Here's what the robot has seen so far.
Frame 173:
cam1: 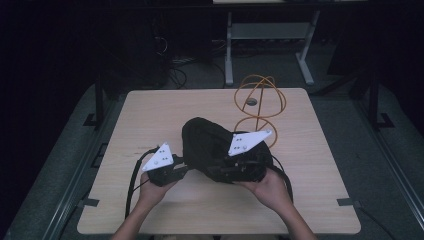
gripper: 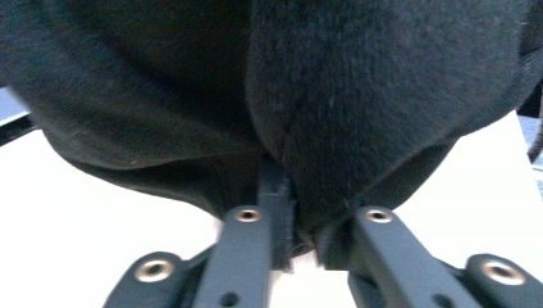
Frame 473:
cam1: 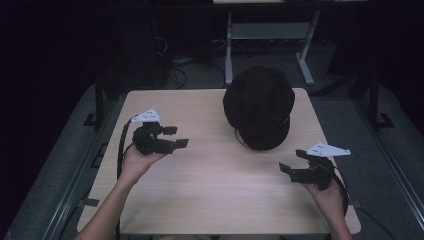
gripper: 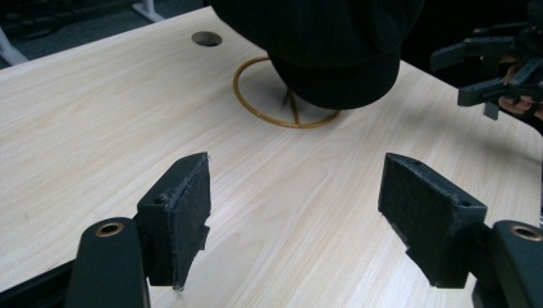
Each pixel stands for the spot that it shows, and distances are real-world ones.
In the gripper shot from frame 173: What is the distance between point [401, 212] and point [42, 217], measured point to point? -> 343mm
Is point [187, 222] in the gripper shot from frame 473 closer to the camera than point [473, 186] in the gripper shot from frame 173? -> Yep
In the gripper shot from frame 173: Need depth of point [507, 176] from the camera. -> 280mm
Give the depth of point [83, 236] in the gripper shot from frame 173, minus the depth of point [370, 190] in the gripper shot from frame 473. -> -65mm
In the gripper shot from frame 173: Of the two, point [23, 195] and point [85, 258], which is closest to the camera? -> Point [85, 258]
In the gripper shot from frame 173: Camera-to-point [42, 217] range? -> 271mm
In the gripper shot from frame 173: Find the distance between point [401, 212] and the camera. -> 251mm
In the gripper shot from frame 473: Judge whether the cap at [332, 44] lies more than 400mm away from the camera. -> Nope
